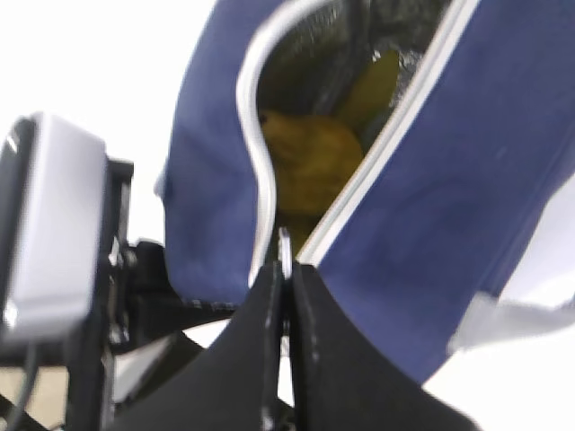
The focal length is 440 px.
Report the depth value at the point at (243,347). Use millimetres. 78 mm
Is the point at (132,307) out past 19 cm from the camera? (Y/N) Y
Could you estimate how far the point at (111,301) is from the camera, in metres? 0.24 m
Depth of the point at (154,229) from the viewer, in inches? 16 in
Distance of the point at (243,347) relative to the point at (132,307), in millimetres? 186 mm
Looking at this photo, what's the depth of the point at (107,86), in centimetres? 43 cm
